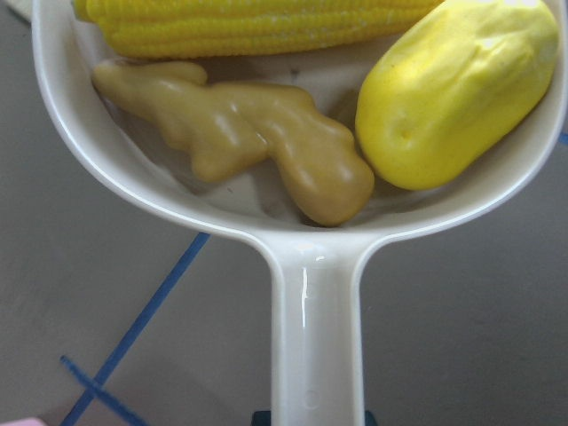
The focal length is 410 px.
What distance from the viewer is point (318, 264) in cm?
13.6

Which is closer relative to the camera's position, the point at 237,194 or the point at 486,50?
the point at 486,50

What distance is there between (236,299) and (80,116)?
21.6cm

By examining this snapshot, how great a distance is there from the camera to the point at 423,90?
0.502ft

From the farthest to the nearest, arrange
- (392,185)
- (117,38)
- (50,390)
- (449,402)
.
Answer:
(50,390) → (449,402) → (392,185) → (117,38)

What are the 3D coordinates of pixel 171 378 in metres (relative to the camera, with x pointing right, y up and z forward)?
(-0.091, -0.131, 0.332)

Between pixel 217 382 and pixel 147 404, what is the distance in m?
0.06

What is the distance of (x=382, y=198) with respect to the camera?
0.18 metres

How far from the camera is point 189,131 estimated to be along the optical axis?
0.546 ft

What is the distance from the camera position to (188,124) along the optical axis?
0.17 meters

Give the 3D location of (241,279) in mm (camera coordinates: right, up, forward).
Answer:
(-36, -53, 345)

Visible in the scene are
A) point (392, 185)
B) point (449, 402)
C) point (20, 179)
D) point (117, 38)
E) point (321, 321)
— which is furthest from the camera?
point (20, 179)

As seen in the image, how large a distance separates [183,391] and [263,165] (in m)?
0.23

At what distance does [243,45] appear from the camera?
0.17 m

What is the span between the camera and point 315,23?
0.17 meters

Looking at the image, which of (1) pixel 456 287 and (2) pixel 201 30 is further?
(1) pixel 456 287

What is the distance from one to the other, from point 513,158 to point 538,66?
35 mm

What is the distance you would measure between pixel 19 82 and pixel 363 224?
0.41m

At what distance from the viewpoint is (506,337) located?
31.8 centimetres

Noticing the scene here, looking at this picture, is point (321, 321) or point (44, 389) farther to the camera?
point (44, 389)

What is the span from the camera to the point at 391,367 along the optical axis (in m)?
0.32

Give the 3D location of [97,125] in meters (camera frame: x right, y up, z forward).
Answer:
(-0.076, 0.036, 0.167)
